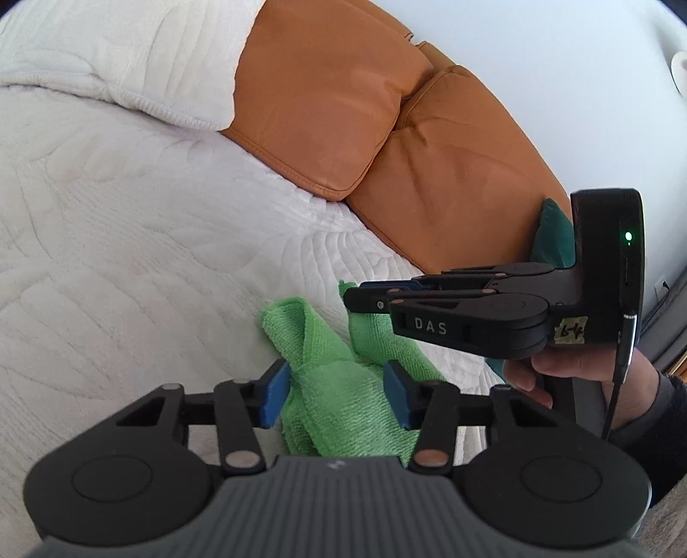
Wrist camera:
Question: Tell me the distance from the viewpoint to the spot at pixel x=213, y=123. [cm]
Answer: 29.8 cm

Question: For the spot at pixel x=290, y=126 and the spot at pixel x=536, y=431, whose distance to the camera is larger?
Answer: the spot at pixel x=290, y=126

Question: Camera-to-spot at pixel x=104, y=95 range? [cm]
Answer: 22.5 cm

